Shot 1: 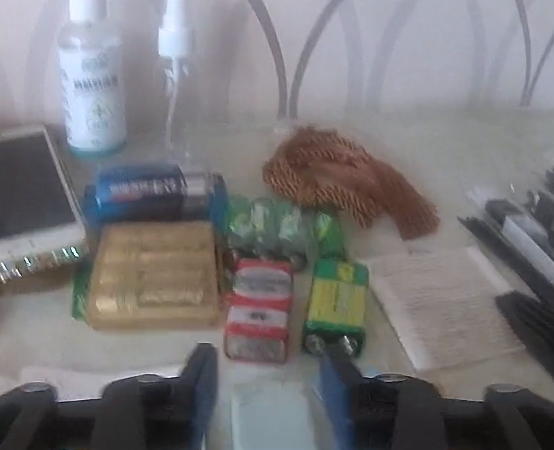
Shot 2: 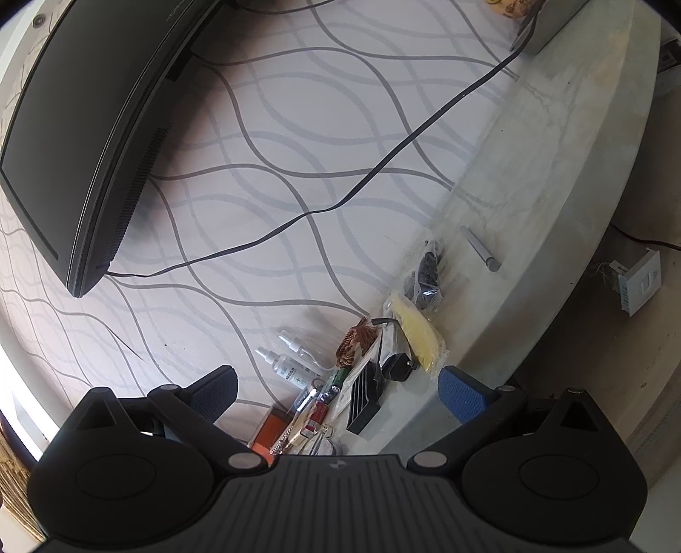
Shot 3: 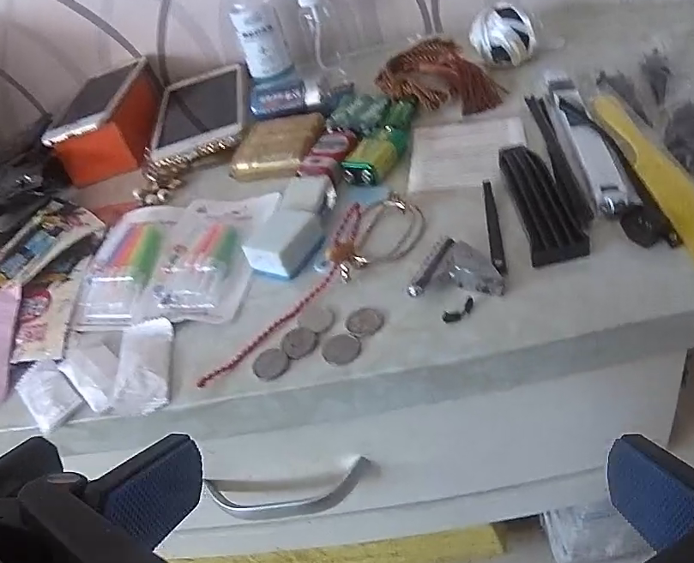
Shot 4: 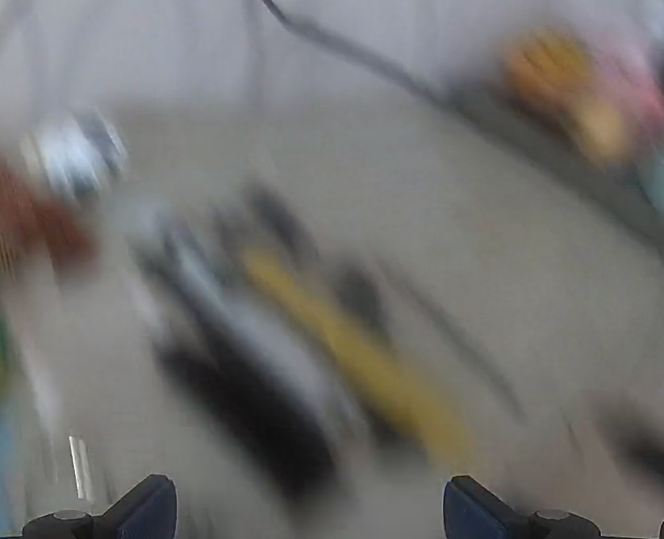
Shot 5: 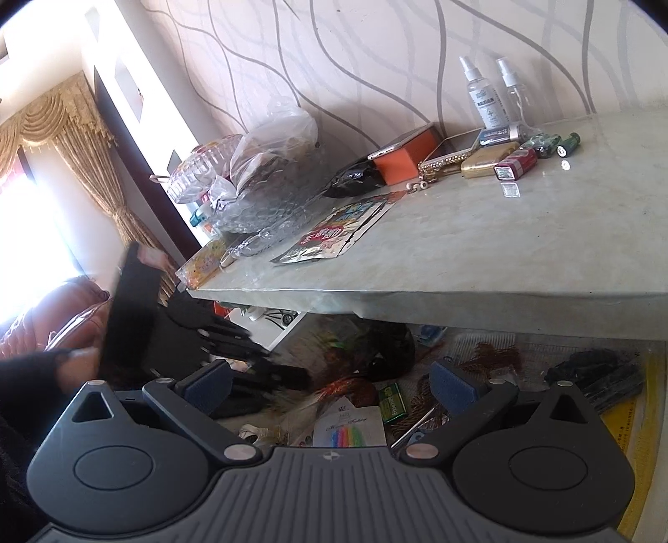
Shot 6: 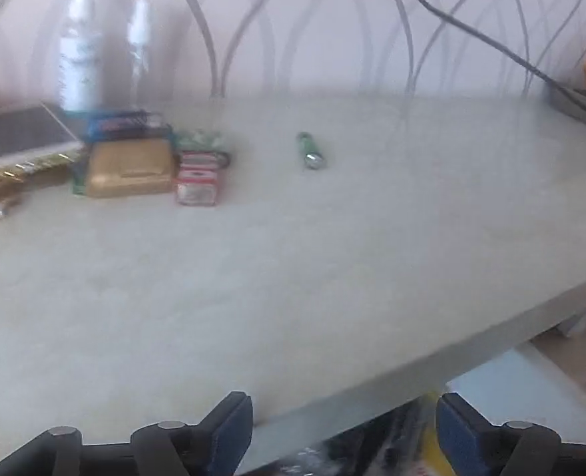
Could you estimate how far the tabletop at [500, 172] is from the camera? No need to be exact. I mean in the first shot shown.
0.35 m
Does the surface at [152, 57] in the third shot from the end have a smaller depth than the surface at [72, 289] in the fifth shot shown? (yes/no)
yes
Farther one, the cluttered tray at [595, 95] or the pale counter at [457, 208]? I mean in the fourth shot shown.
the cluttered tray
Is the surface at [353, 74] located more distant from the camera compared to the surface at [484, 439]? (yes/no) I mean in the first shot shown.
yes
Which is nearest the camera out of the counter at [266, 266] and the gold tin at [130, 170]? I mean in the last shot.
the counter
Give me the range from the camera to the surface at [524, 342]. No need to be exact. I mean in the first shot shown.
0.22 m
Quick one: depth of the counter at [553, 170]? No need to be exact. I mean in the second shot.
0.15 m
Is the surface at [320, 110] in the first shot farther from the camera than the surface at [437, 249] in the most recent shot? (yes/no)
yes
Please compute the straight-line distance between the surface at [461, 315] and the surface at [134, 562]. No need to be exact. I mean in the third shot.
0.25 m
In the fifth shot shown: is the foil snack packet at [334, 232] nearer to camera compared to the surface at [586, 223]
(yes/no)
no
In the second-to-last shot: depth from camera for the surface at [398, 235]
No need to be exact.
0.28 m
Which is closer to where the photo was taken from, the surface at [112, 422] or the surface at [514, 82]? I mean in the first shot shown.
the surface at [112, 422]
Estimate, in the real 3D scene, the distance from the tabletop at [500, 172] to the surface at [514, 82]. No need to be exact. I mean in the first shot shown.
0.17 m
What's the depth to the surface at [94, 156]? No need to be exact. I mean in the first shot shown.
0.31 m
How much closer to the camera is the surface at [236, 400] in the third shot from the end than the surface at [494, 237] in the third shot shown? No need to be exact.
0.08 m
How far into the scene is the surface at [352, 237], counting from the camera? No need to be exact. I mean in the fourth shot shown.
0.40 m
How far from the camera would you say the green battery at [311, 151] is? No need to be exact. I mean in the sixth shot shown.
0.38 m
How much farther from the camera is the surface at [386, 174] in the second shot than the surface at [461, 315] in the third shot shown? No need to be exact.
0.16 m
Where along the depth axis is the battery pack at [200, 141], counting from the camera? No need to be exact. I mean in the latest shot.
0.35 m
